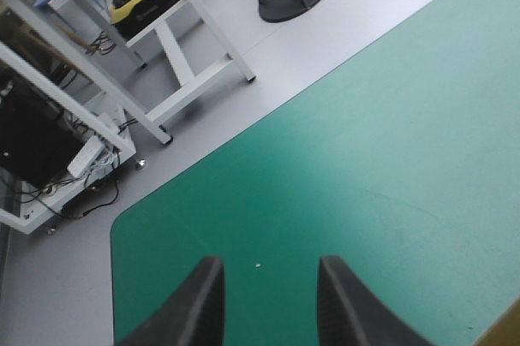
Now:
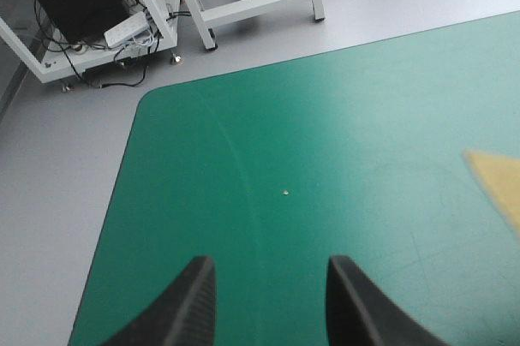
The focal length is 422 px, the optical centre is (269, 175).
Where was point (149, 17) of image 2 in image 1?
[102, 138]
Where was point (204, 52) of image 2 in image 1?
[163, 147]
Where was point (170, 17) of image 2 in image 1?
[121, 130]
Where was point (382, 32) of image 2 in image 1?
[310, 68]
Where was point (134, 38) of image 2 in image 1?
[95, 161]
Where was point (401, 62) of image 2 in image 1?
[313, 114]
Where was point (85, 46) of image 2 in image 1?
[54, 186]
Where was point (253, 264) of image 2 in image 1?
[252, 342]
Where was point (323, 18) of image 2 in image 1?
[254, 77]
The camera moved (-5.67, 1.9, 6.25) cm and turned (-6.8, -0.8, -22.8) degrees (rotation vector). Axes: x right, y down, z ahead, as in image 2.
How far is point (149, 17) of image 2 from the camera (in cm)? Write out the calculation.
Same point in image 1: (102, 138)
Lens distortion: small
Corrected for the turn = (102, 138) rotated by (6.8, 0.8, 22.8) degrees = (142, 26)
Parallax in y = 26 − 17 = 9 px, too small to triangulate
Depth by eye ≈ 242.5 cm
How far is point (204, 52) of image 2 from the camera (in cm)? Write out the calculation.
Same point in image 1: (163, 147)
Lens distortion: small
Corrected for the turn = (163, 147) rotated by (6.8, 0.8, 22.8) degrees = (196, 59)
Parallax in x = 196 − 204 = -8 px, too small to triangulate
Depth by eye ≈ 250.0 cm
